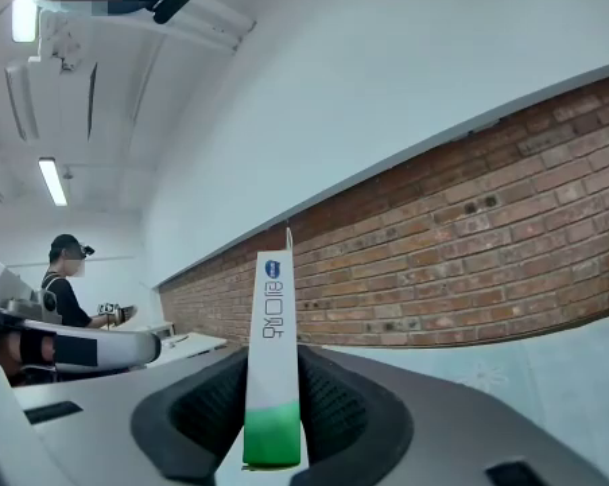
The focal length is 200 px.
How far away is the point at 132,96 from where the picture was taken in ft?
4.387

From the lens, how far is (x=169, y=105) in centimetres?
161.8

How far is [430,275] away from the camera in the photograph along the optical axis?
66.1 cm

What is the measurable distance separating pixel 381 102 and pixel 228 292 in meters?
1.509

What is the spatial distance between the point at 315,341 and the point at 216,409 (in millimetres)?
1018

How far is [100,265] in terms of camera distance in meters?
2.649

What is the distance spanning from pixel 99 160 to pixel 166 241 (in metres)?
1.619

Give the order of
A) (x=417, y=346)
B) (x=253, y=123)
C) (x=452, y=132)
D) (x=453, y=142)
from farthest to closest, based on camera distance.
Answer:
(x=253, y=123) > (x=417, y=346) > (x=453, y=142) > (x=452, y=132)

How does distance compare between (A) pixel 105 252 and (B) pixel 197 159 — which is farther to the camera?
(A) pixel 105 252

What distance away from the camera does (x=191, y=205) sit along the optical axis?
61.15 inches

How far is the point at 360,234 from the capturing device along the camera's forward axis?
0.821 m

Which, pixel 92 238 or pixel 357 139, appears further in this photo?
pixel 92 238

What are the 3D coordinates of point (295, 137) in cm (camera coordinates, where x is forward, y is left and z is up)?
(82.3, 3.0, 45.2)

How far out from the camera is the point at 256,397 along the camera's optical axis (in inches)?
2.95

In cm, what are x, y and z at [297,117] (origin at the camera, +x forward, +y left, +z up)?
(81.1, 2.2, 54.6)

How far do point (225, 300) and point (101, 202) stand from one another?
3.535 metres

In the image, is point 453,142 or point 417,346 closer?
point 453,142

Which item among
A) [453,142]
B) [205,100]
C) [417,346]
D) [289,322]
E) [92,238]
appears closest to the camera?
[289,322]

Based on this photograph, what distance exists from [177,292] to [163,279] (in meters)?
0.266

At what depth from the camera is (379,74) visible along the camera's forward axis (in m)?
0.579

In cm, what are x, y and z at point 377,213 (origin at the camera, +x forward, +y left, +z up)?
(77.2, -28.3, 11.4)

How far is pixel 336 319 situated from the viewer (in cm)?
90.4

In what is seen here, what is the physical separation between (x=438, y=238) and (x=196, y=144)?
179.0 centimetres
